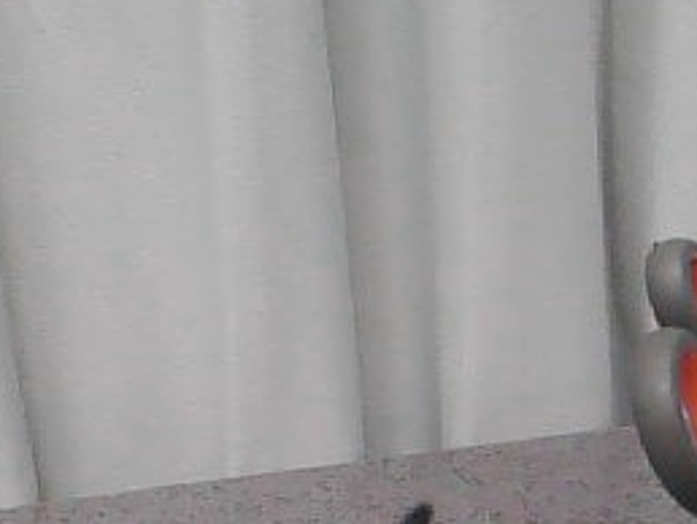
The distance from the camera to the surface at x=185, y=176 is 606 mm.
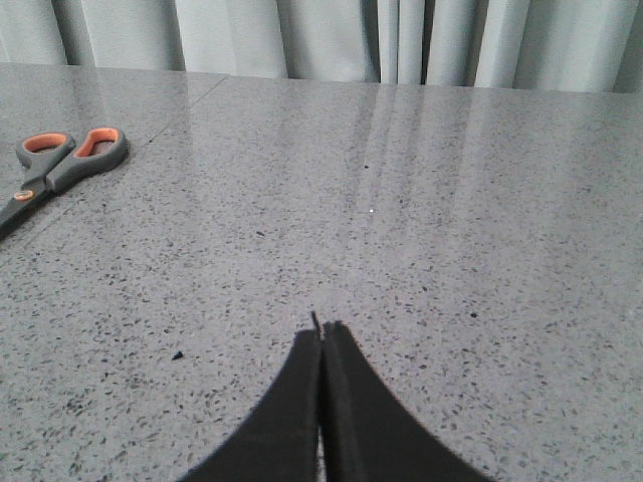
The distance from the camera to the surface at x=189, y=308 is 227 mm.
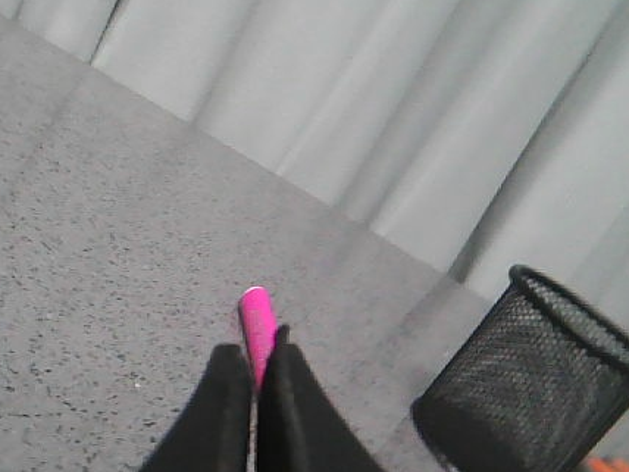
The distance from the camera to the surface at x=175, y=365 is 308 mm.
